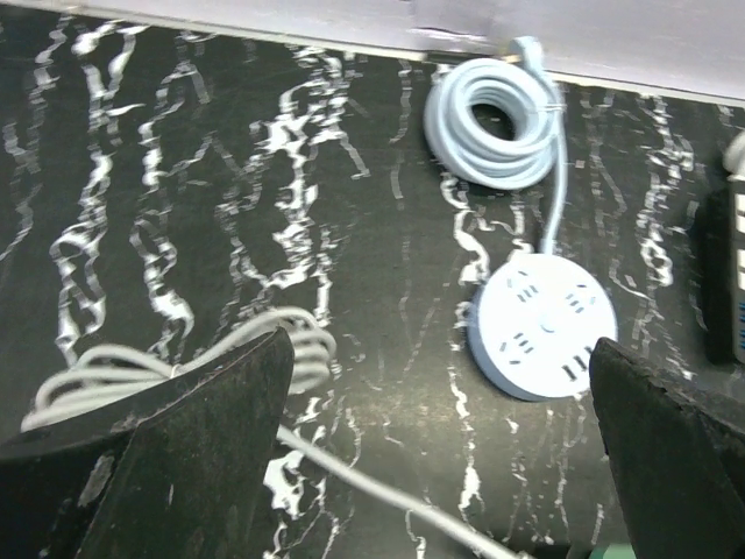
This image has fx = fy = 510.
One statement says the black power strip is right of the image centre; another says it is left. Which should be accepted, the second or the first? the first
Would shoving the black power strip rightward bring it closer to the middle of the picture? no
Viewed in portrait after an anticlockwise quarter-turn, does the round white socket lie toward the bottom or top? top
